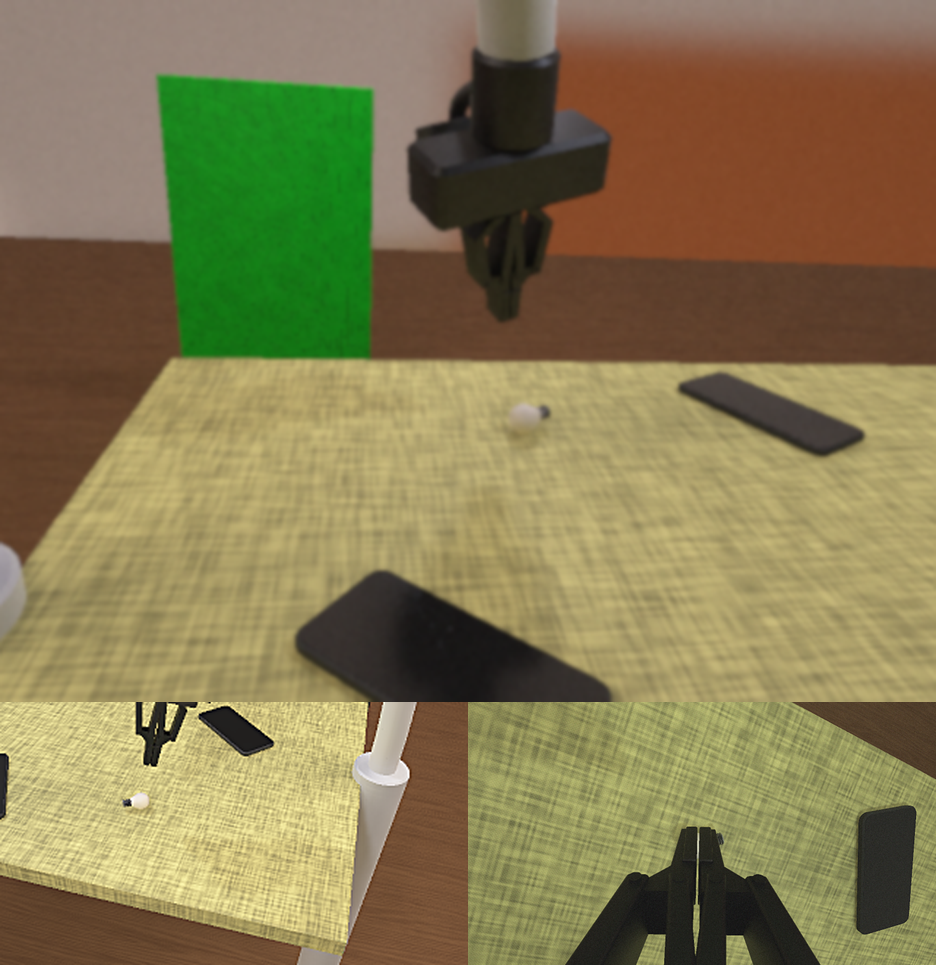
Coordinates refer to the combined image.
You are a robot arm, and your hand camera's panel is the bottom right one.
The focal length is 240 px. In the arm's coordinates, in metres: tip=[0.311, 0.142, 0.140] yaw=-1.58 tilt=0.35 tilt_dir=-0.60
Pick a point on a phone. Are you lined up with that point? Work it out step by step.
Phone: at (885, 867)
Where the gripper would land: (677, 817)
Gap right in the image ~ 0.239 m
Gap up in the image ~ -0.059 m
Image right, in the arm's axes = (cos(yaw), sin(yaw)) = (cos(-1.58), sin(-1.58)) = (-0.009, -1.000)
Image up, in the arm's axes = (-sin(yaw), cos(yaw)) = (1.000, -0.009)
Move = gap right * image right + gap up * image up = 0.239 * (-0.009, -1.000) + (-0.059) * (1.000, -0.009) = (-0.061, -0.238) m
New position = tip + move = (0.311, 0.142) + (-0.061, -0.238) = (0.250, -0.096) m
Length of the move = sqrt((-0.061)**2 + (-0.238)**2) = 0.246 m
Lined up (within 0.02 m)? 0.246 >= 0.02, so no
